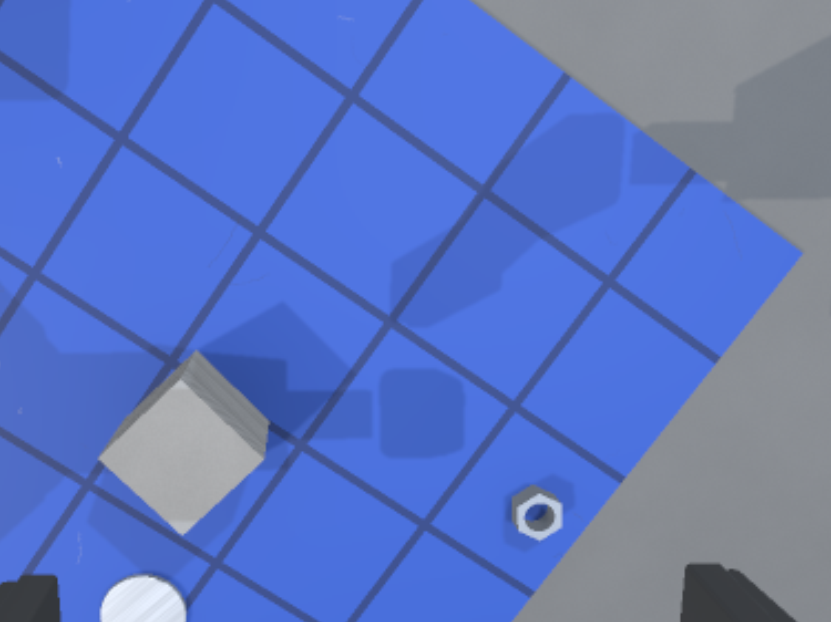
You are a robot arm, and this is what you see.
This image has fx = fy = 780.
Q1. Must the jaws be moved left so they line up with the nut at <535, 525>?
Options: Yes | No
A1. No

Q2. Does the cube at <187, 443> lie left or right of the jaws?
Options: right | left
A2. left

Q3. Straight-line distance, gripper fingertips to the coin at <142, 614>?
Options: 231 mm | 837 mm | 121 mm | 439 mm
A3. 121 mm

